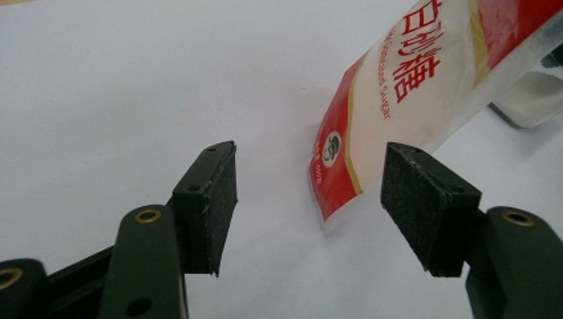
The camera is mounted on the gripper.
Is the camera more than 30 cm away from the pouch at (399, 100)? No.
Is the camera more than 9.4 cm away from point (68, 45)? Yes.
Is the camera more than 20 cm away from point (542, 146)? Yes.
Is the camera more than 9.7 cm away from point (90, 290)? No.
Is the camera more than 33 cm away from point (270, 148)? No.
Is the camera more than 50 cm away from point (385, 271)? No.
